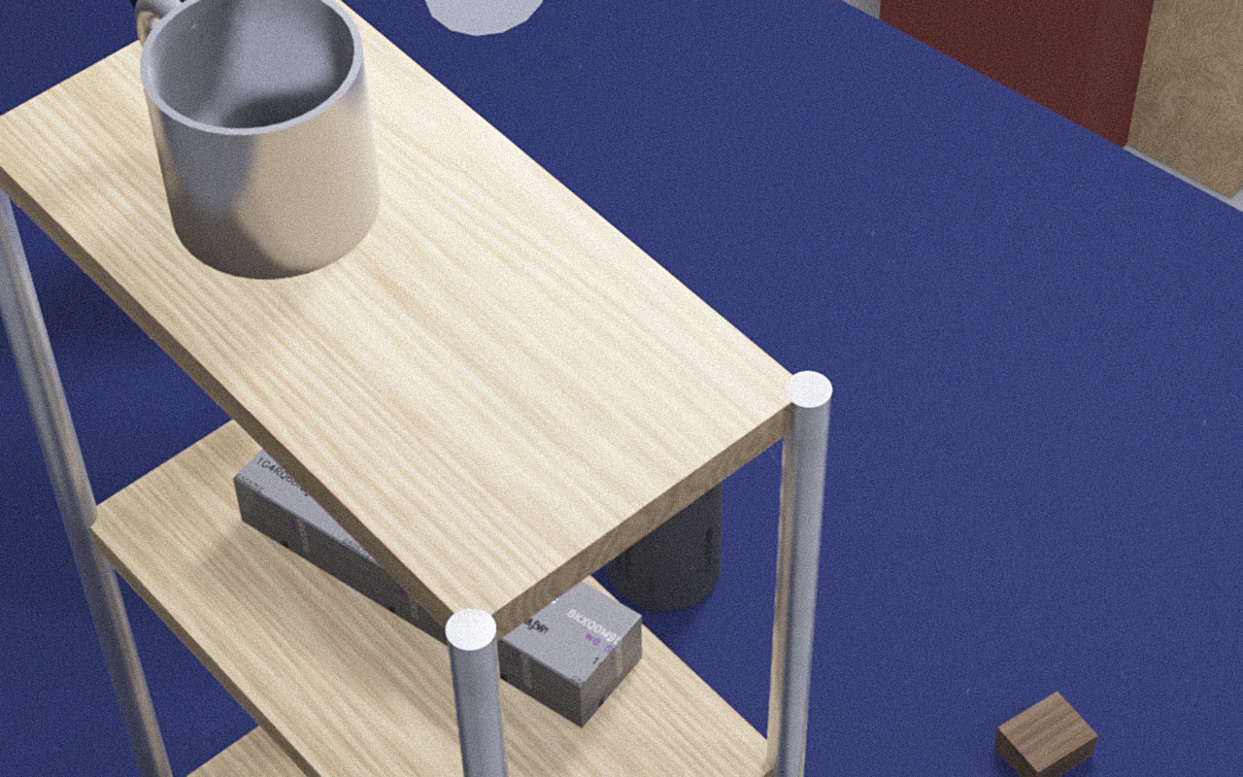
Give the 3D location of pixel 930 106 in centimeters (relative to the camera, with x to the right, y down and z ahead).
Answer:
(21.0, -19.1, 175.9)

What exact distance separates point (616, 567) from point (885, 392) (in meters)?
0.225

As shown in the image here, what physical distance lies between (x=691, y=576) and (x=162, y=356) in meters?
0.384

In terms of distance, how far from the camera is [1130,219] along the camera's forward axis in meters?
1.689

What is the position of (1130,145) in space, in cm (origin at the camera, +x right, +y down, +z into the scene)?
(53.9, -25.7, 274.7)

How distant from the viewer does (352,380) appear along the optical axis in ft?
3.073

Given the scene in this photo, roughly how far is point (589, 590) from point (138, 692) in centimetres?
29.9

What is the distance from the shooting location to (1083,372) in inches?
63.29

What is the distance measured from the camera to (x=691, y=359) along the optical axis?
940 millimetres

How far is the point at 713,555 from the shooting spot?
4.844ft

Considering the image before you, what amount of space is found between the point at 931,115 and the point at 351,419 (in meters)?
0.905

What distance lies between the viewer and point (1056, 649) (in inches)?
58.17

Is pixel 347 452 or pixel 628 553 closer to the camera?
pixel 347 452

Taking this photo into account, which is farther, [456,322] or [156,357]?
[156,357]

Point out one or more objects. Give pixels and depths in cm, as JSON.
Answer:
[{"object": "block", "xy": [1046, 739], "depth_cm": 141.6}]

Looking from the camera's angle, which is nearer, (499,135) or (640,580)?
(499,135)

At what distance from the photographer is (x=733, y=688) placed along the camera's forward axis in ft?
4.803

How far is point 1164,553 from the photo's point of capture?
151.9cm
